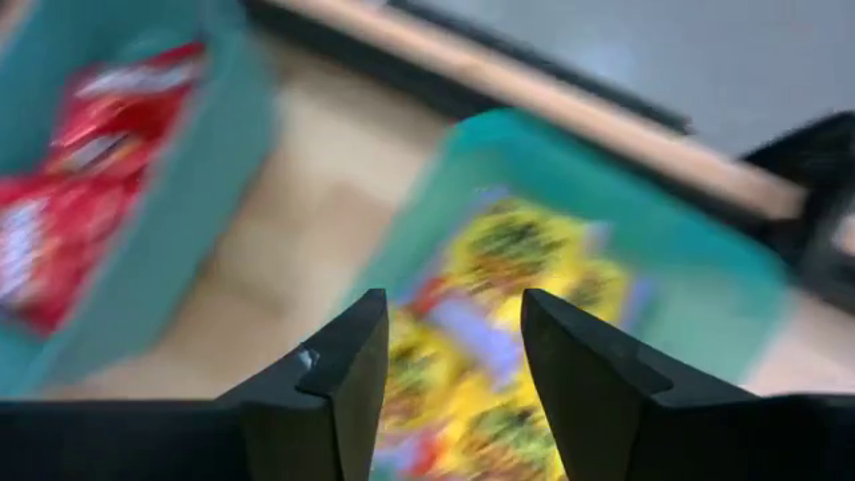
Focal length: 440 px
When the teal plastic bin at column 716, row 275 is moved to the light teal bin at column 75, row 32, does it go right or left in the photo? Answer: Left
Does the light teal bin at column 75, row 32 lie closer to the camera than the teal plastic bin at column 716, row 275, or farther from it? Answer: Farther
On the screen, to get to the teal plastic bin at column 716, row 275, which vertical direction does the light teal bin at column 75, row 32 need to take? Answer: Down
